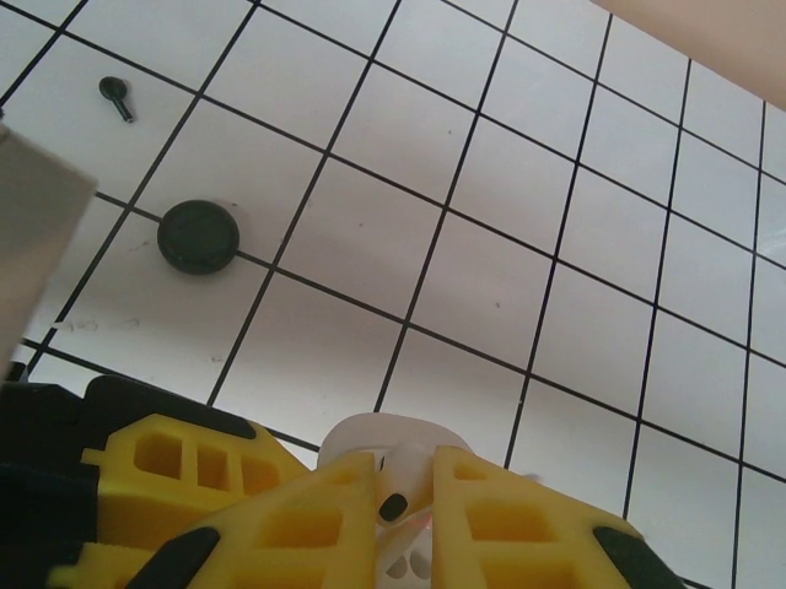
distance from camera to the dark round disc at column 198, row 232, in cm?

30.3 cm or so.

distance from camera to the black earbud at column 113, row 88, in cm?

32.6 cm or so.

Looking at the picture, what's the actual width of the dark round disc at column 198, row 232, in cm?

Maybe 4.8 cm.

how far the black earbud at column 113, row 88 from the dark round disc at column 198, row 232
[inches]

Around 4.9 in.

